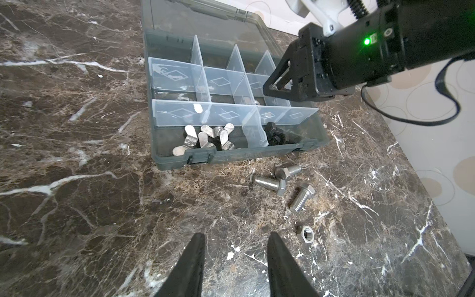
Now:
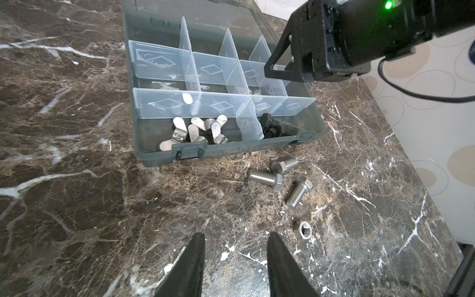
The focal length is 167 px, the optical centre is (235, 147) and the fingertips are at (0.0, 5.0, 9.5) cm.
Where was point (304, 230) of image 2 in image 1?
[306, 234]
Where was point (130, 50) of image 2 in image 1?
[149, 65]
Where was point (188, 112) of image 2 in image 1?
[198, 121]
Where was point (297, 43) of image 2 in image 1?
[294, 67]
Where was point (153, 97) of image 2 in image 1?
[168, 107]
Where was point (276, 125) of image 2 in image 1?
[280, 134]
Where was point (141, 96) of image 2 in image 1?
[158, 106]
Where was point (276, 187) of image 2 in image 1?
[279, 192]
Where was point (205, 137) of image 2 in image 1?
[214, 144]
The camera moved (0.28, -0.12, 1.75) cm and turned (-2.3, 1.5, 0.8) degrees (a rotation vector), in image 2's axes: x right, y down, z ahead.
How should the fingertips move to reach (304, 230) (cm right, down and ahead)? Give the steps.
In image 1: (306, 234)
Lens distortion: small
Without the rotation = (306, 234) rotated by (2.3, -1.5, -0.8) degrees = (301, 224)
Disparity in y = 224 - 230 = -6 px, too small to triangulate
Estimated depth ≈ 25.7 cm
Right of the camera ≈ 10.6 cm
Down from the camera ≈ 11.9 cm
From the fingertips = (right, down, depth) - fingertips = (10.6, 11.9, 25.7) - (0.0, 5.0, 9.5) = (10.6, 6.9, 16.2) cm
Would closing now pinch that exact spot? no
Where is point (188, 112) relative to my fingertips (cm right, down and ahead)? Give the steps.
In image 1: (198, 121)
Lens distortion: small
Without the rotation = (198, 121) rotated by (2.3, -1.5, -0.8) degrees = (193, 114)
Disparity in x = 193 - 188 = 5 px, too small to triangulate
Estimated depth ≈ 23.5 cm
Right of the camera ≈ -6.6 cm
Down from the camera ≈ -4.6 cm
From the fingertips = (right, down, depth) - fingertips = (-6.6, -4.6, 23.5) - (0.0, 5.0, 9.5) = (-6.6, -9.6, 14.0) cm
Would closing now pinch that exact spot? no
